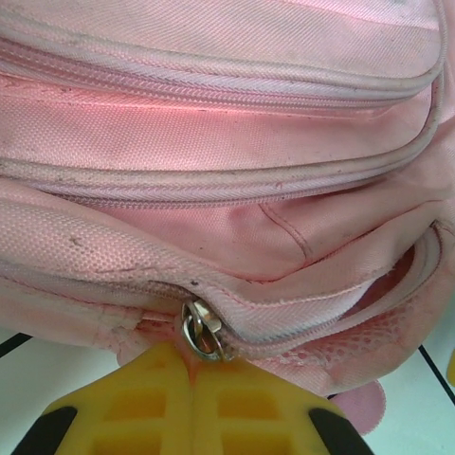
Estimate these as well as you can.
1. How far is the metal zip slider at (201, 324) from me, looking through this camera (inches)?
~3.0 inches
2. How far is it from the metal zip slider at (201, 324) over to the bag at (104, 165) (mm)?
~41 millimeters
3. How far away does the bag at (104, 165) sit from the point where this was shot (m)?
~0.084 meters
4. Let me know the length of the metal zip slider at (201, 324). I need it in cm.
~1.2 centimeters
